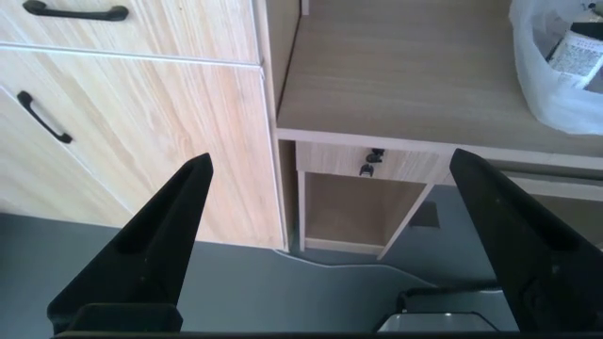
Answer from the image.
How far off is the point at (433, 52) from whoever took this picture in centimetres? 60.4 cm
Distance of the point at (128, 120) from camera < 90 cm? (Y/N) Y
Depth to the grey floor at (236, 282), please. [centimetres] 106.1 cm
